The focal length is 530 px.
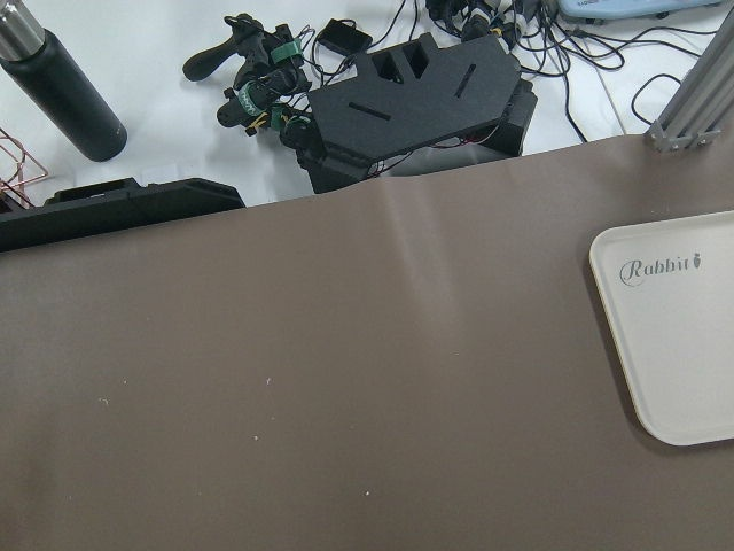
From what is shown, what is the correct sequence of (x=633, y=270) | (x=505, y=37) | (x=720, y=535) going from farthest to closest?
1. (x=505, y=37)
2. (x=633, y=270)
3. (x=720, y=535)

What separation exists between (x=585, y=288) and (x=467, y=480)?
228 mm

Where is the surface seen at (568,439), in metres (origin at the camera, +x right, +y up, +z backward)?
(0.187, -0.150, -0.498)

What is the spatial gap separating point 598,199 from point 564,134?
19.9cm

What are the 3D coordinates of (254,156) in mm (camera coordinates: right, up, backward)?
(-161, 173, -756)

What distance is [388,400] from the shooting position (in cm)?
52.1

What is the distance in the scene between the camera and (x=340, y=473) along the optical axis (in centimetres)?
49.9

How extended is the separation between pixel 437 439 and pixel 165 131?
0.584 metres

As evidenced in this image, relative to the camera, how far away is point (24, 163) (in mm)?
770

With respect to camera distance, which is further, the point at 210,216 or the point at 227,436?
the point at 210,216

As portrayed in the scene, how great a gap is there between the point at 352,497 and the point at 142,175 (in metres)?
0.531

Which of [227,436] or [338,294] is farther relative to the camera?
[338,294]

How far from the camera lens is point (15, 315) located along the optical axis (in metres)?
0.576

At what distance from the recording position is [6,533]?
0.495m

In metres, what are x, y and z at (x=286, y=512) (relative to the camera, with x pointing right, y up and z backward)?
(-0.075, -0.214, -0.489)

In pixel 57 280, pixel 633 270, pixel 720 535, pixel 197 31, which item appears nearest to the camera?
pixel 720 535

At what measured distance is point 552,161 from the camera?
1.995 feet

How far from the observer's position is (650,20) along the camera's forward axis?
0.811 m

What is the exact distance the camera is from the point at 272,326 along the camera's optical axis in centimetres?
55.5

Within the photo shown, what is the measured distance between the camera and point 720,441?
19.25 inches

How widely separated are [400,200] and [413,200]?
0.014 m

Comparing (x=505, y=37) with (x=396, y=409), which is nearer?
(x=396, y=409)

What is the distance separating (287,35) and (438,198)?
0.312m
